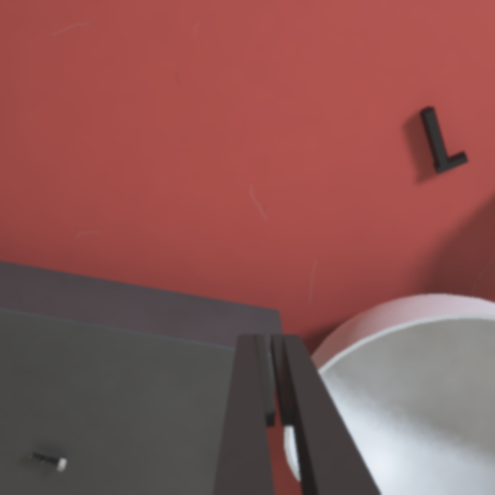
Question: Shift needed to aim at the box @ [52, 378], excluding any forward motion, in inches? Count right and up as positive.
Answer: -4.1, -6.2

Question: Along the viewing direction, how far away is the hex key, in inches?
Answer: 11.6

Question: Does the extended centerline of the gripper come within 2 inches of the surface at [169, 338]? (Y/N)
Answer: N

Question: What is the projected distance from the fingertips to the bowl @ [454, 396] along the approach direction, in inches?
Answer: 8.0

